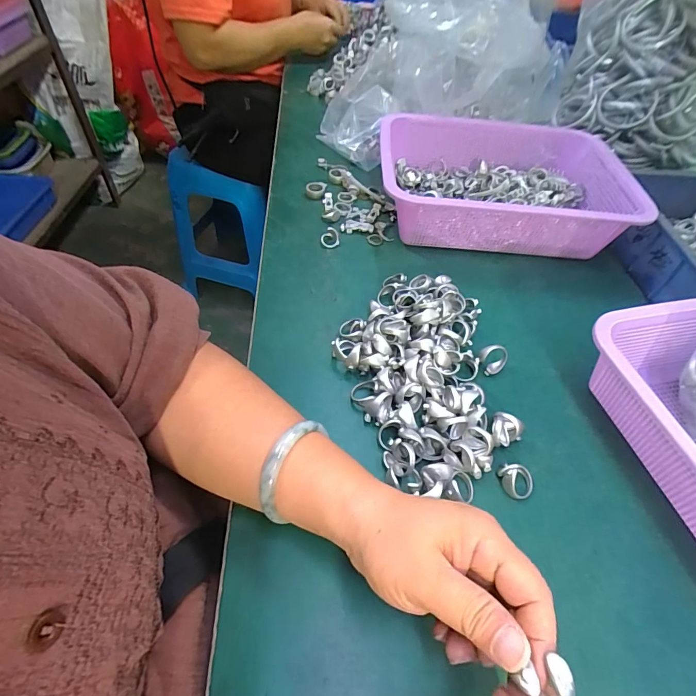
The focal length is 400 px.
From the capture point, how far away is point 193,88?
2.776 feet

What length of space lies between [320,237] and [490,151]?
0.29 meters

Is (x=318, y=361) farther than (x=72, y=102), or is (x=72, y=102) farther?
(x=72, y=102)

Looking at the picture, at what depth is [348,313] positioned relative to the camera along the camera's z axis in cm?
41.4

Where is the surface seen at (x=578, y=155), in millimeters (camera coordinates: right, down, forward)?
(330, -275, 569)

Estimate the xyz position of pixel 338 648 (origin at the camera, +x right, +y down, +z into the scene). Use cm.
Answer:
(-0.5, 17.9, 23.7)

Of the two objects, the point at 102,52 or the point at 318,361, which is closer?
the point at 318,361

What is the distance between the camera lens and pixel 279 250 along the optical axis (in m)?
0.47

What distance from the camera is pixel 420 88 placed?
57.6 centimetres

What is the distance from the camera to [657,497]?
1.029 feet

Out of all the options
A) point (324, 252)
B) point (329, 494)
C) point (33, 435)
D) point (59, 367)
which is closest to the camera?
point (33, 435)

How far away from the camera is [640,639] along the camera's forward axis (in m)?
0.25

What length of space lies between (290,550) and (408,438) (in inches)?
4.54

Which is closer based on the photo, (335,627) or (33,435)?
(33,435)

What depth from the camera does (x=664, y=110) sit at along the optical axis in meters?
0.56

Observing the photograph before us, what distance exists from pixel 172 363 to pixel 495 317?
0.32 meters

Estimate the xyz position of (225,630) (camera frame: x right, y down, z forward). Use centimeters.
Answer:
(-7.4, 17.1, 24.1)

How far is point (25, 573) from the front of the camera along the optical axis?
0.483ft

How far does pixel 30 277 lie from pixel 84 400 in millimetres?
67

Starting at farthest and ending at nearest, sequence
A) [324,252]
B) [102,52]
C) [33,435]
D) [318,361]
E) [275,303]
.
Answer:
1. [102,52]
2. [324,252]
3. [275,303]
4. [318,361]
5. [33,435]

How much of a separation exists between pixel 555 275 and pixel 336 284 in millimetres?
273

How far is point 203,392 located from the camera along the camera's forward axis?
270 millimetres

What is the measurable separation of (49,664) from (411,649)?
7.36 inches
